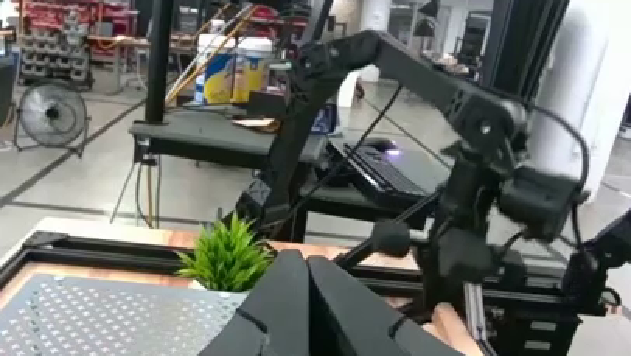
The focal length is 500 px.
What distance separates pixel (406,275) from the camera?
30.5 in
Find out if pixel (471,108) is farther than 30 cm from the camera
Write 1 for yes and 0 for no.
1
